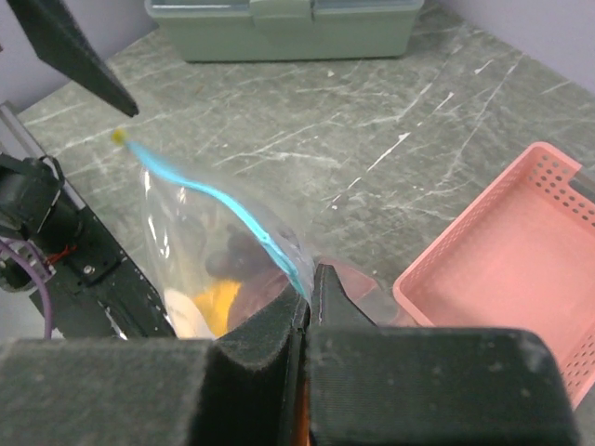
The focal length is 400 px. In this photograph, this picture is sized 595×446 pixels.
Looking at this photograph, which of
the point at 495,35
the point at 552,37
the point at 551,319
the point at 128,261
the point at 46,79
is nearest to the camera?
the point at 551,319

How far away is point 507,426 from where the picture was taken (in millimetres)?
28

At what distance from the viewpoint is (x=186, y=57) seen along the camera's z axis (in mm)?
722

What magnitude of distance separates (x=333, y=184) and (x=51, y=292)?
411 mm

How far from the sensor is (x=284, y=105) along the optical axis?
67.2cm

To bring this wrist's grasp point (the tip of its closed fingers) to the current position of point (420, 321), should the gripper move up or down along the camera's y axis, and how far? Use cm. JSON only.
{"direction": "down", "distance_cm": 8.6}

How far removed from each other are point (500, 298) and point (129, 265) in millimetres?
499

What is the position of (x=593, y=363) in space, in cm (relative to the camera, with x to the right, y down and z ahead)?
(30.7, 14.6, 39.0)

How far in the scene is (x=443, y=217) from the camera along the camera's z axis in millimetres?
556

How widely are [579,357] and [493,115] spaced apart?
37.9 cm

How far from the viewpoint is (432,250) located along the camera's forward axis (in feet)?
1.50

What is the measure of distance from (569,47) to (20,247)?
2.884ft

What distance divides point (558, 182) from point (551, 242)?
8.2cm

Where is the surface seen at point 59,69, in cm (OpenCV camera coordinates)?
(-14.4, -9.4, 25.7)

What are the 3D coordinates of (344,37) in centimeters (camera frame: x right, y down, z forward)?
(7.7, -30.1, 64.6)

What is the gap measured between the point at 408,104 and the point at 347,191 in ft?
0.63

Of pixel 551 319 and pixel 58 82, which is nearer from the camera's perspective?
pixel 551 319

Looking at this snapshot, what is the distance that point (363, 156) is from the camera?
0.61 meters

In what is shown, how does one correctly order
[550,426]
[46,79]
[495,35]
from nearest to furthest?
[550,426] → [495,35] → [46,79]

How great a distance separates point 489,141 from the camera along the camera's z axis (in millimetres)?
602

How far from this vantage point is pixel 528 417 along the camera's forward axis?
0.03 meters

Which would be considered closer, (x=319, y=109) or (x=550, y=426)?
(x=550, y=426)

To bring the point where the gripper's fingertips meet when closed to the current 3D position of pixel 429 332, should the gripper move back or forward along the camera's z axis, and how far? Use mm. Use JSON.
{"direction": "back", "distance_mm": 115}

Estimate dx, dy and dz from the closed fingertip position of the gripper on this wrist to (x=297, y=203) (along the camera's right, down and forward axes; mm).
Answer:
(-7, -46, 442)

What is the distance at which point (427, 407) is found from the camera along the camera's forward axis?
0.03 m

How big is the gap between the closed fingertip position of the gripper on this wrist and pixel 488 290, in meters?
0.43
